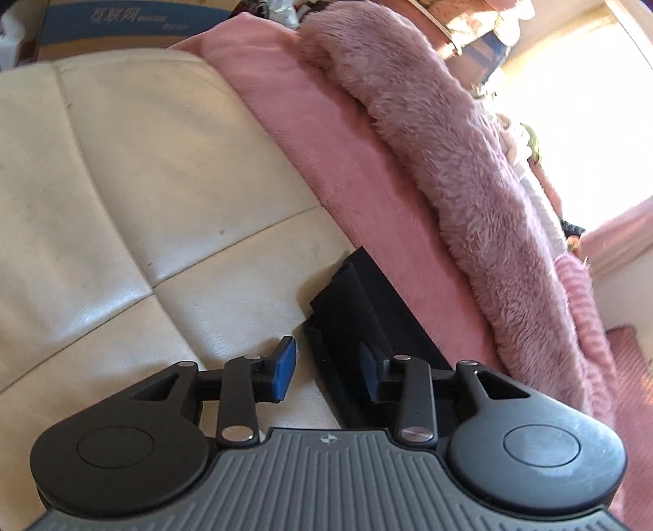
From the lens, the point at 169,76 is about 8in away.
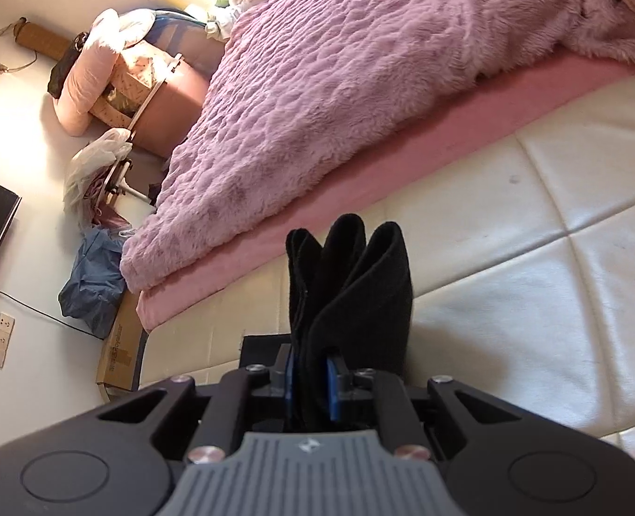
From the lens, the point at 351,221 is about 6in away.
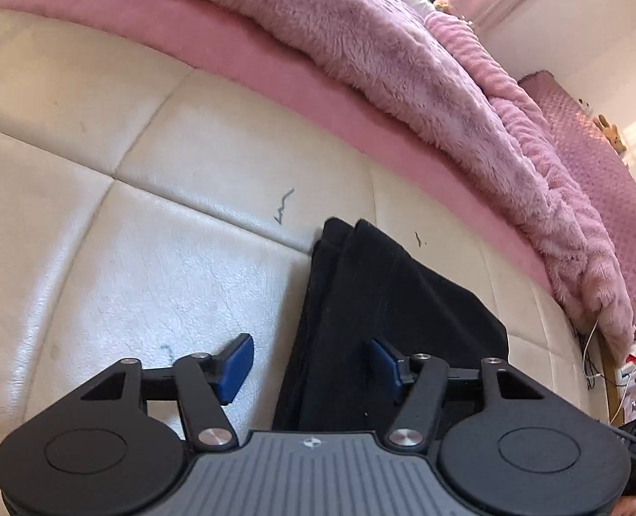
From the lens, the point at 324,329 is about 6in away.
